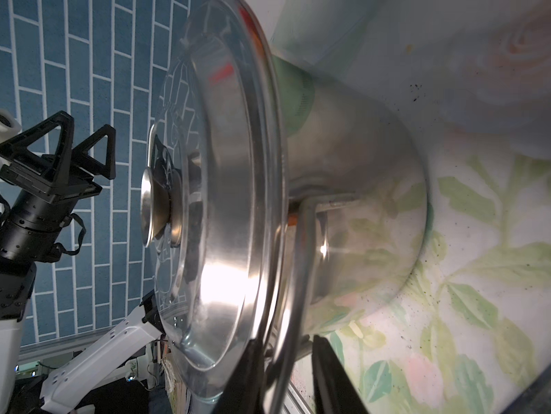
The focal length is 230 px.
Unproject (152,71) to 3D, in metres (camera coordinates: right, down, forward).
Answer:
(-0.319, -0.326, 0.624)

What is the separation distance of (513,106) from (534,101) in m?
0.010

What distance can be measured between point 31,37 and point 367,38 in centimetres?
67.1

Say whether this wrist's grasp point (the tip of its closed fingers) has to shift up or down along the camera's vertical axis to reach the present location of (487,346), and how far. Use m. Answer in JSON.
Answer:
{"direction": "down", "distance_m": 0.043}

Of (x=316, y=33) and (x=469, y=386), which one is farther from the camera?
(x=316, y=33)

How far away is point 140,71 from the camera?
0.612 m

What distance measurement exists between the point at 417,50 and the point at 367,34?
6.7 cm

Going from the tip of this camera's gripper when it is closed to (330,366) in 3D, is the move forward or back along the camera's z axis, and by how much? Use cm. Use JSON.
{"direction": "back", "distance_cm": 2.1}

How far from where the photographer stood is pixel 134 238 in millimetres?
712

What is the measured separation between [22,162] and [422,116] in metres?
0.437

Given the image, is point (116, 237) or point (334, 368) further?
point (116, 237)

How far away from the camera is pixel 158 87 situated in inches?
25.23

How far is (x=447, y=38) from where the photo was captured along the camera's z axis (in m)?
0.192

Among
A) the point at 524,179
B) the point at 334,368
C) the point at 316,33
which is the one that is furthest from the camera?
the point at 316,33

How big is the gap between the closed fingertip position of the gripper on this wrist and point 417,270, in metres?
0.167

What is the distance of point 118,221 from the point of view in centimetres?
67.7

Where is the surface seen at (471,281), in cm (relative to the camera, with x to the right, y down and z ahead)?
(15.2, 5.4, 17.3)

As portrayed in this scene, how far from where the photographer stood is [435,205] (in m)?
0.194

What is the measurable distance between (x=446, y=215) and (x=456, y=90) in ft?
0.309

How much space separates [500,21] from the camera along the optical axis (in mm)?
166

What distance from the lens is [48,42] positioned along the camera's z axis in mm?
519

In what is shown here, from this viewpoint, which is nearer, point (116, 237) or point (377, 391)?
point (377, 391)

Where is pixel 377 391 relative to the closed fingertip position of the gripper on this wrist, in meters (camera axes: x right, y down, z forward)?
(0.102, 0.123, 0.137)

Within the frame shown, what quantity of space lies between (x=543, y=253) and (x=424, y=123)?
121 millimetres

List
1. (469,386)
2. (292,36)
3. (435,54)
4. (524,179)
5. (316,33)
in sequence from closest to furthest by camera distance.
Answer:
(524,179) < (469,386) < (435,54) < (316,33) < (292,36)

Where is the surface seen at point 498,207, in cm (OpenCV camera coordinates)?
(16.1, 0.0, 16.2)

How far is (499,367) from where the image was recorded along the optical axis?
6.26 inches
